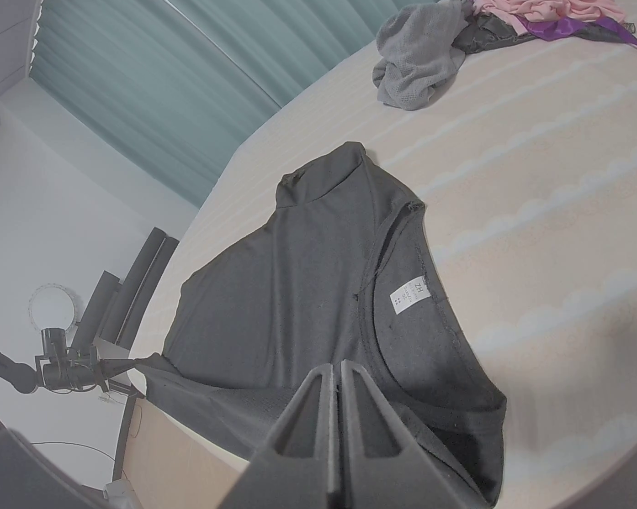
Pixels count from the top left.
[request] Where along the depth axis is point 198,286, counting from the camera in millimetres?
[reply] About 529 millimetres
[request] which is deeper point 374,359 or point 294,219
[reply] Point 294,219
[request] depth from camera for point 434,217
In millimetres, please.
[reply] About 197 millimetres
[request] What's farther from the viewpoint: point 374,101 or point 498,152?
[reply] Point 374,101
[request] Say how far point 434,217 is from point 160,139. In millimetres, please.
[reply] About 2556 millimetres
[request] At what distance from the camera does point 160,139 appear in millimetres?
[reply] About 1871 millimetres
